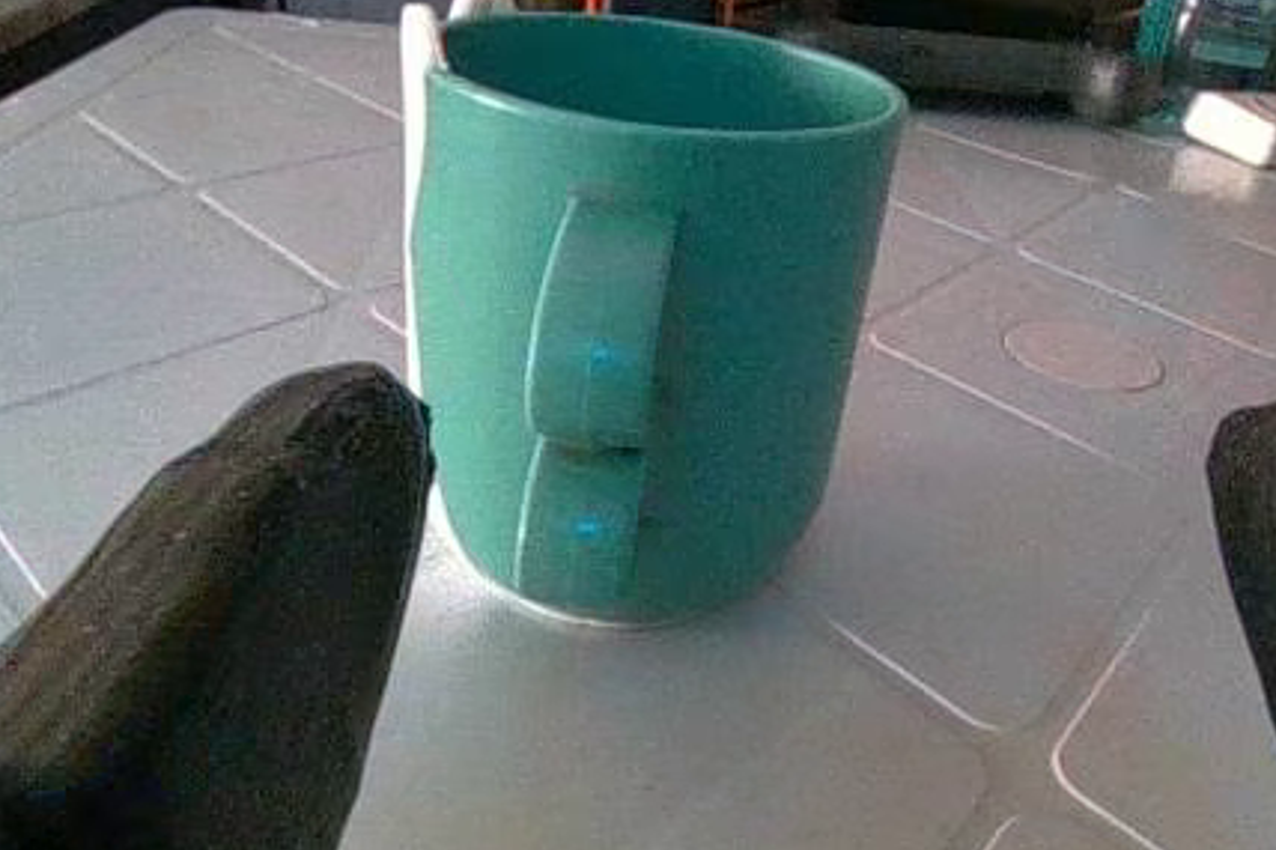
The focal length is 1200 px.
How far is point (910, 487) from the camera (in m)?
0.273
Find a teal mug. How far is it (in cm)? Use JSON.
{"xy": [651, 198], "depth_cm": 16.6}
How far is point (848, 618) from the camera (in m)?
0.227
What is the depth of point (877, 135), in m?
0.180
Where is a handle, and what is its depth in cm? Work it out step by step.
Pixel: (603, 287)
Opposite edges: (563, 602), (612, 203)
Size in the image = √((612 - 563)² + (602 - 203)²) = 402 px
True size ≈ 5.7 cm
Distance from the camera = focal length × true size / size in the image = 1200 × 5.7 / 402 = 17.0 cm
